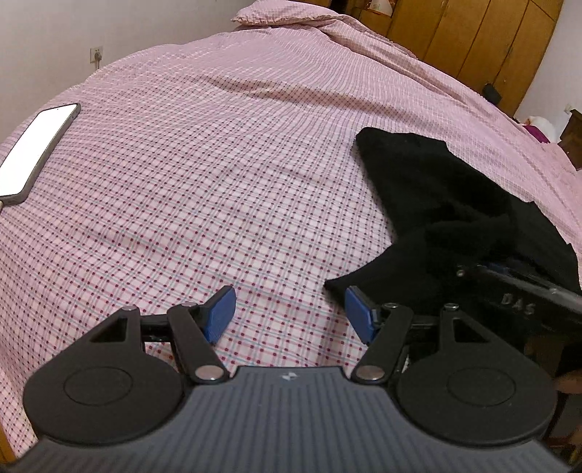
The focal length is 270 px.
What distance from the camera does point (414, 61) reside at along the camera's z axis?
81.2cm

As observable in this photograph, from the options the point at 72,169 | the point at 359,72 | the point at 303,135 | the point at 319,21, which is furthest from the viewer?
the point at 319,21

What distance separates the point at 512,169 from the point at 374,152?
1.617 ft

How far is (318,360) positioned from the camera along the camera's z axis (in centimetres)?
15.1

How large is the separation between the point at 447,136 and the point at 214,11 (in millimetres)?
2360

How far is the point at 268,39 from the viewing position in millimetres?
644

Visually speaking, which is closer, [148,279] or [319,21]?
[148,279]

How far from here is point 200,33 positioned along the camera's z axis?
70.40 inches

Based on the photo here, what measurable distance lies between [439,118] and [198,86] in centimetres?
51.6

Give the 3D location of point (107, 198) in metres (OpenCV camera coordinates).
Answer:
(-0.147, -0.026, 0.183)

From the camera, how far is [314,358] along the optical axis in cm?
15.1

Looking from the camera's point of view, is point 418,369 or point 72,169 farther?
point 72,169

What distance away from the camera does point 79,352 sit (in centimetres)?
5.5

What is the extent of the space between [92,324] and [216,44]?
0.645 m

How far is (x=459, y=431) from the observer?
0.036 meters

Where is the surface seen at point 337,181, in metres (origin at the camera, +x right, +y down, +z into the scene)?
(0.044, -0.047, 0.254)

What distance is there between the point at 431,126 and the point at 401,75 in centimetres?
46.1

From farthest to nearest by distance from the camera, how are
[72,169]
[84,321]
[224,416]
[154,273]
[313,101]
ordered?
[313,101] > [72,169] > [154,273] > [84,321] > [224,416]

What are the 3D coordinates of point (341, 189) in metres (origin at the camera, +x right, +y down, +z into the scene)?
(0.048, -0.039, 0.250)

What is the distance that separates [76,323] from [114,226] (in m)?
0.077

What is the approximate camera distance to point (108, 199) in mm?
183

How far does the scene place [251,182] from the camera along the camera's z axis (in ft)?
0.759

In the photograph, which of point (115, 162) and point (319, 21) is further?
point (319, 21)
